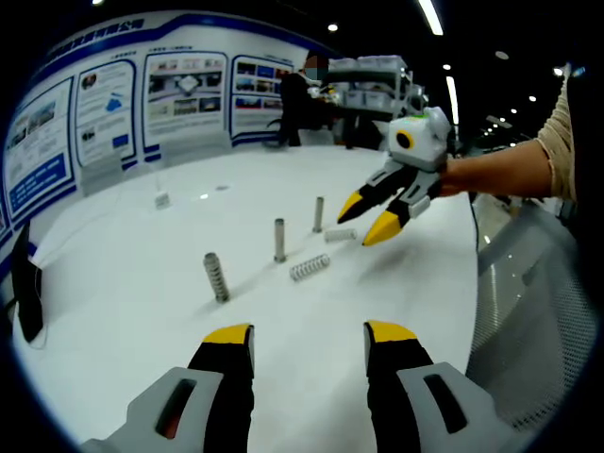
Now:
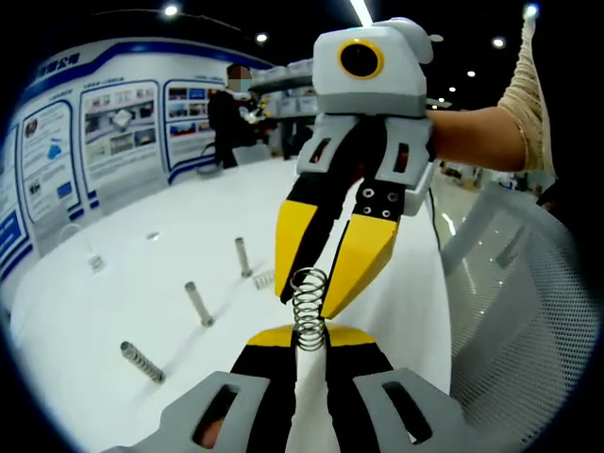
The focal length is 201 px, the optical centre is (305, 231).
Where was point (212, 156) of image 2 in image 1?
[274, 133]
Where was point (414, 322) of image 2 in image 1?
[449, 296]
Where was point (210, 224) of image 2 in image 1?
[281, 188]
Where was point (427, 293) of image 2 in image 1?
[462, 278]
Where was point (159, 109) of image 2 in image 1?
[226, 80]
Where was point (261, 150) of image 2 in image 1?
[326, 136]
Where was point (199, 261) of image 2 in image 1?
[272, 214]
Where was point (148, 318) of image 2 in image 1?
[218, 250]
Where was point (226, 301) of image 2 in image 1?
[297, 247]
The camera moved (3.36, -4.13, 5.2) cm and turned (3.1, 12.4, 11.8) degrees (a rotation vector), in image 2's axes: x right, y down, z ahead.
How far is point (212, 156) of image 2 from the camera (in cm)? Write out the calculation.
In image 1: (274, 133)
Lens distortion: too large to triangulate
Depth by eye ≈ 231.9 cm
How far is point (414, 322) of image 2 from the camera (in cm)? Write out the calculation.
In image 1: (449, 296)
Lens distortion: too large to triangulate
Depth by eye ≈ 18.4 cm
